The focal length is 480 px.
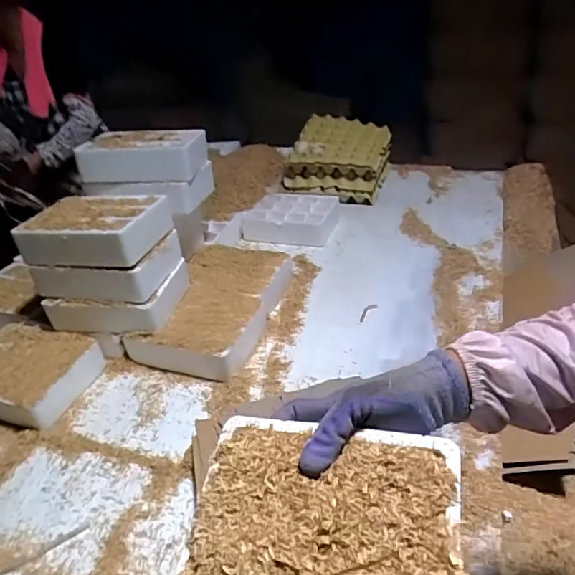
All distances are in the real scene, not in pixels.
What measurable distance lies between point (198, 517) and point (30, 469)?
0.577m

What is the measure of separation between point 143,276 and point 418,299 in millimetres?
585

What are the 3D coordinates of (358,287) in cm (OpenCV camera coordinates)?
(16.2, 0.1, 109.4)

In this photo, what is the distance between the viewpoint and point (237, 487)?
1.150 ft

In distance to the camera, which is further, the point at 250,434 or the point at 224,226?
the point at 224,226

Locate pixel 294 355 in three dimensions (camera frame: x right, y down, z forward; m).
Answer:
(0.013, 0.133, 0.946)

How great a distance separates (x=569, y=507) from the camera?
690 millimetres

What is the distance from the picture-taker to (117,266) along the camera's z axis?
84.6 centimetres

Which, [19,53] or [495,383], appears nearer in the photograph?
[495,383]

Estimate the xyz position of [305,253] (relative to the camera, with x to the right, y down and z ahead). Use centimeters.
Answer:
(4.8, -8.9, 126.2)

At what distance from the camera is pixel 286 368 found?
92.0cm

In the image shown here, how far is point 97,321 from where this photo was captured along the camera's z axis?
92.2 centimetres

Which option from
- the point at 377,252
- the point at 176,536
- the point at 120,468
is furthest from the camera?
the point at 377,252

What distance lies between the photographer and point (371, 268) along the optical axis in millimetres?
1168

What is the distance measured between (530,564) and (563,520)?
8.8 centimetres

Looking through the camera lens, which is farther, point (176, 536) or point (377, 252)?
point (377, 252)

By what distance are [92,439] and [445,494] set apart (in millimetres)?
678

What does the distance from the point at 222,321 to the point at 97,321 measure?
239mm

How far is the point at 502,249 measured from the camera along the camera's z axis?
1241mm

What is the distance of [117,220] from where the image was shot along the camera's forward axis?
0.863 meters

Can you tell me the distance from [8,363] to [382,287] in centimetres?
76.9

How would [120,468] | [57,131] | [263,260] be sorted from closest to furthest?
[120,468] → [263,260] → [57,131]

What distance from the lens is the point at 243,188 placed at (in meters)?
1.375
